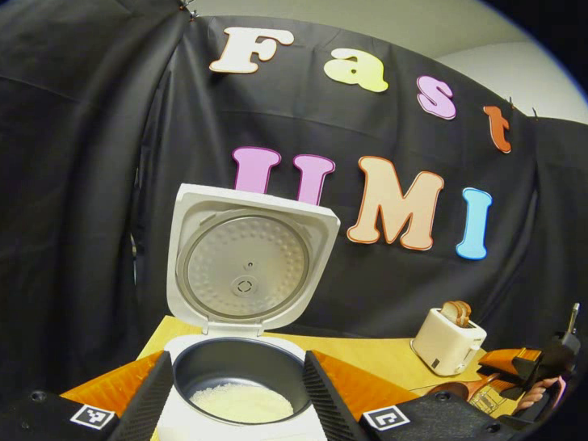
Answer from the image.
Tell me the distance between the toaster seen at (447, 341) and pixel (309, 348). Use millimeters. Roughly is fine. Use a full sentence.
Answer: The toaster seen at (447, 341) and pixel (309, 348) are 379 mm apart.
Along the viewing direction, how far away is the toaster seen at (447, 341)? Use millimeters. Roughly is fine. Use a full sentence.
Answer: In this image, the depth of the toaster seen at (447, 341) is roughly 515 mm.
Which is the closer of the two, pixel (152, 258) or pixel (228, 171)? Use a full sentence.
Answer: Comparing pixel (152, 258) and pixel (228, 171), the smaller distance from the camera belongs to pixel (152, 258).
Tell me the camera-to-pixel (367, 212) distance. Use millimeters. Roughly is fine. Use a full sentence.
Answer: The z-distance from the camera to pixel (367, 212) is 762 mm.
